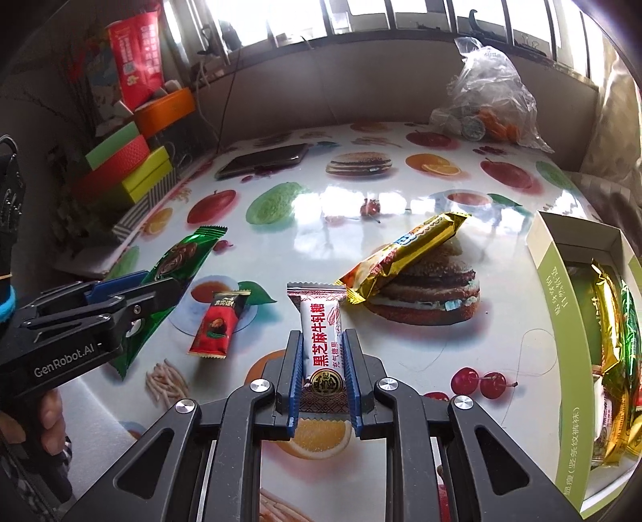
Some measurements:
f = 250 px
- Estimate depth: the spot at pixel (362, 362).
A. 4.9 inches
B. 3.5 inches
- B.
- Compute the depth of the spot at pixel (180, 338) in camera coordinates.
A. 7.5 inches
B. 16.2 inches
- A.
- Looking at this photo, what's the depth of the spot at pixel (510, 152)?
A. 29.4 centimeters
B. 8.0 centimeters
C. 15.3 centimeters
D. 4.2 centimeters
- A.
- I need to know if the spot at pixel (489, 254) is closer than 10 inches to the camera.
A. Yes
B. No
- A.
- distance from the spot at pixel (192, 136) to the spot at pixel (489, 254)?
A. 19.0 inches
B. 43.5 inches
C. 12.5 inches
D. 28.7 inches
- D.
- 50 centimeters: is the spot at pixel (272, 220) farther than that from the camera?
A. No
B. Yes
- A.
